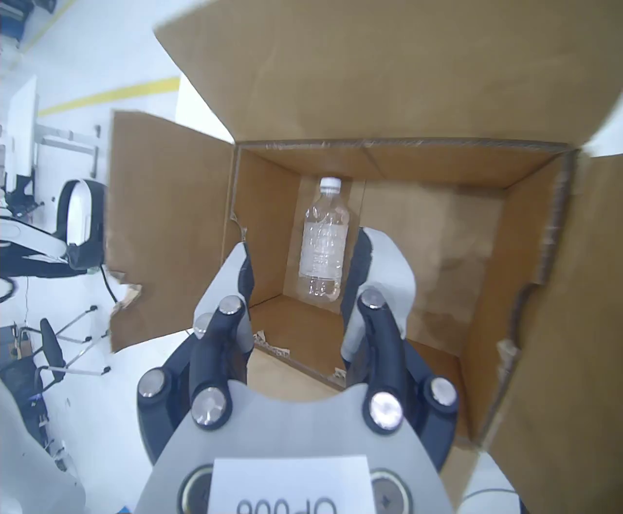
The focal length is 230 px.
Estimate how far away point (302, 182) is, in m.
0.391
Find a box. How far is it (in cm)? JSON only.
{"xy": [390, 73], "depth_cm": 13.9}
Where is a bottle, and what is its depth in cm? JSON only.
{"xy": [322, 242], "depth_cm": 34.1}
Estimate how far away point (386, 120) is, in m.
0.173
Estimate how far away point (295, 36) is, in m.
0.140
